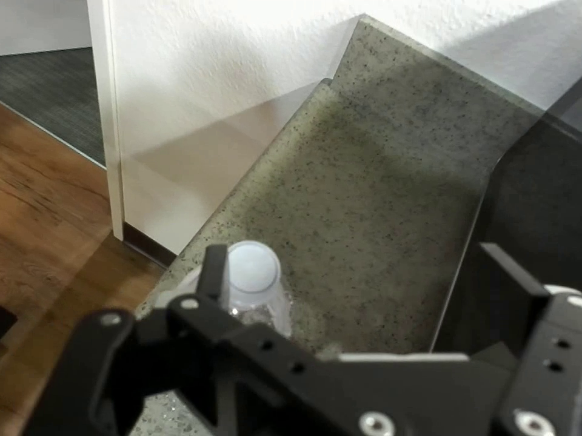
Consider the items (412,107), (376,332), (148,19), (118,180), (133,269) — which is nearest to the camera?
(376,332)

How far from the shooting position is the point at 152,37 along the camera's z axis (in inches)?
27.46

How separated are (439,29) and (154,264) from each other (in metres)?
1.040

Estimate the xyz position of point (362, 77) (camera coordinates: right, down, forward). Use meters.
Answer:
(0.088, -0.173, 0.553)

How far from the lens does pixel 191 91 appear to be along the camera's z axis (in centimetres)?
73.8

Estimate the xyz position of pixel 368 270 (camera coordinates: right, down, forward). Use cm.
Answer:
(7.7, 5.2, 44.4)

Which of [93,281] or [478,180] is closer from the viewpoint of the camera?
[478,180]

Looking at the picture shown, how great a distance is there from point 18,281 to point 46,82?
757mm

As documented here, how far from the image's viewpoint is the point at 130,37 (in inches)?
28.43

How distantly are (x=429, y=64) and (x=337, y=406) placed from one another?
0.497 meters

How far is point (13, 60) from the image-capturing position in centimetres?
154.4

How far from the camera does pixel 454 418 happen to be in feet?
0.270

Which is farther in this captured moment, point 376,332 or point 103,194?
point 103,194

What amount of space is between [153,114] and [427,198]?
1.818ft

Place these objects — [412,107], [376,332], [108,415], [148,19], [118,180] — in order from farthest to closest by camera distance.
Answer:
1. [118,180]
2. [148,19]
3. [412,107]
4. [376,332]
5. [108,415]

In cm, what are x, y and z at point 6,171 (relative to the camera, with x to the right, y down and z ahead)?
(-86.9, -14.2, 131.8)

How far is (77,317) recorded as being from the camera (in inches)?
45.91

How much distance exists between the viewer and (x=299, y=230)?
1.465 feet

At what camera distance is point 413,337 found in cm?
41.1

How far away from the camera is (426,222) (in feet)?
1.631

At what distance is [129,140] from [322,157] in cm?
58.1

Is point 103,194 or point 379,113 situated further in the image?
point 103,194

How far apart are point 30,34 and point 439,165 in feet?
5.174
